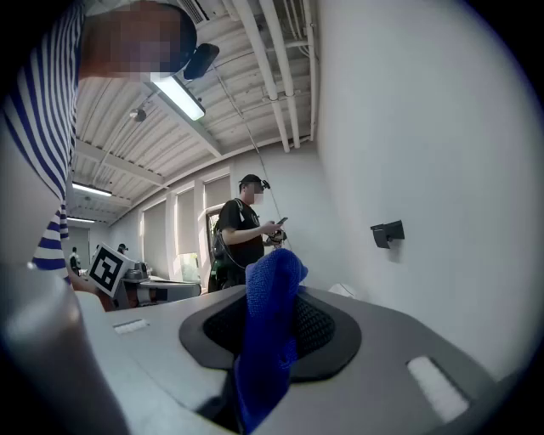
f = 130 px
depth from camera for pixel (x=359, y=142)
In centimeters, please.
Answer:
about 75.1 cm
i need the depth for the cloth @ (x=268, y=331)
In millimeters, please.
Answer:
about 72 mm
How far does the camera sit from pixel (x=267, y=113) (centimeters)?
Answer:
about 169.0 cm
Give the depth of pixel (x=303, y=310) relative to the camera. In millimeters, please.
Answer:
about 73 mm
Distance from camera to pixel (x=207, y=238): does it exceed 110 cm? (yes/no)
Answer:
yes
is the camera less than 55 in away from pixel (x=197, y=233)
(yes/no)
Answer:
no
